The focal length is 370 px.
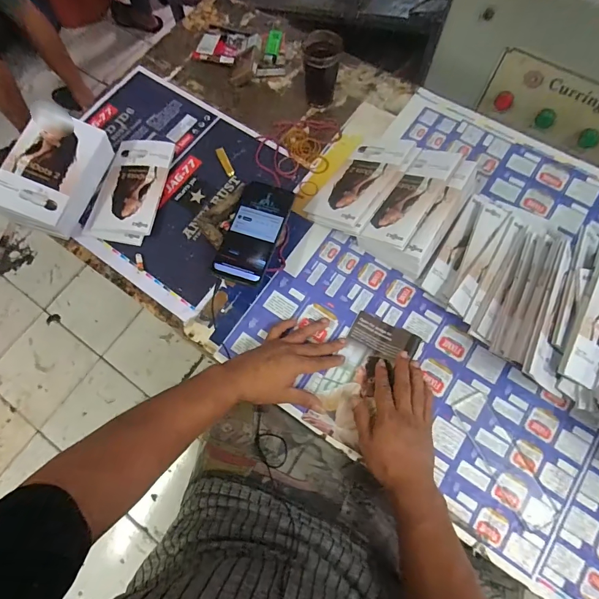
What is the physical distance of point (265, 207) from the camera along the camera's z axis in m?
0.543

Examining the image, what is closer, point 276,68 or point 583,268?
point 583,268

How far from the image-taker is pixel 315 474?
0.485 metres

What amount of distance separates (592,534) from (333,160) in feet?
2.055

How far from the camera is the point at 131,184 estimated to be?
600 millimetres

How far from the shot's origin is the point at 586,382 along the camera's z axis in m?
0.458

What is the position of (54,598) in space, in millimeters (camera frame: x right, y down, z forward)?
(-188, 230, 274)

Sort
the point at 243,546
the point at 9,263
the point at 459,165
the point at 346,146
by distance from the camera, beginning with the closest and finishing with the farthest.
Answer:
1. the point at 243,546
2. the point at 459,165
3. the point at 346,146
4. the point at 9,263

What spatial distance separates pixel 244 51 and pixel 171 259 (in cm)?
41.8

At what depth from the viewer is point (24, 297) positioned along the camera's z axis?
1346 mm

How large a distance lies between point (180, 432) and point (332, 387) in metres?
0.212

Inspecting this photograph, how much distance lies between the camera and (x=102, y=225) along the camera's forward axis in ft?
1.929

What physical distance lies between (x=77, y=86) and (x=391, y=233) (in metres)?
1.631

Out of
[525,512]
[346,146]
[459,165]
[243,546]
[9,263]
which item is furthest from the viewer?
[9,263]

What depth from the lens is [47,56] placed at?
1.364 meters

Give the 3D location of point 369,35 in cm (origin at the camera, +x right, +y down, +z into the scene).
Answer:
(15.6, -59.2, 84.0)

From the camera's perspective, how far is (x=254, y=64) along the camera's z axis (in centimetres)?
66.8

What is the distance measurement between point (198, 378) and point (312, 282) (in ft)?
0.740

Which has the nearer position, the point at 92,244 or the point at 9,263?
the point at 92,244

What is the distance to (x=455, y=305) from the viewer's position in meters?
0.513

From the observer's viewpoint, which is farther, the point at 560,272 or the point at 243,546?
the point at 560,272

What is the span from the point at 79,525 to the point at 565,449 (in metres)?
0.556

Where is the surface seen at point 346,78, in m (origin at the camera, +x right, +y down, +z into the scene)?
(0.088, -0.414, 0.700)
